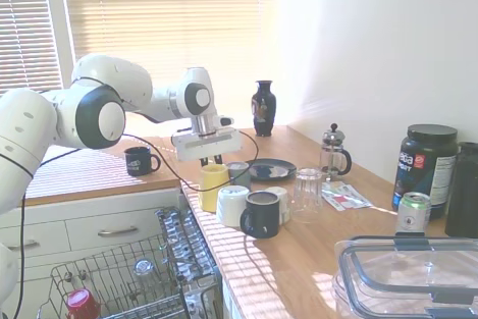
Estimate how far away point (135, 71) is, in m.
0.824
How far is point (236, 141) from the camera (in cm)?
117.3
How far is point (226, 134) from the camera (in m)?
1.169
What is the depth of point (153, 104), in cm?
107.3
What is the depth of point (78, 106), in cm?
68.2
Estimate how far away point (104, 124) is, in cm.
68.8
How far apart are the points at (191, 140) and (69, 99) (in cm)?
50.6
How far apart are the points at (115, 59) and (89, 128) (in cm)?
20.1
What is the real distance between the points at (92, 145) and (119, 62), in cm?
20.3
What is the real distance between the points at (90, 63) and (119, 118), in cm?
13.7
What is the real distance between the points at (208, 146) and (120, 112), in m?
0.485
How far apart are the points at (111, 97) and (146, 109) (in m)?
0.354
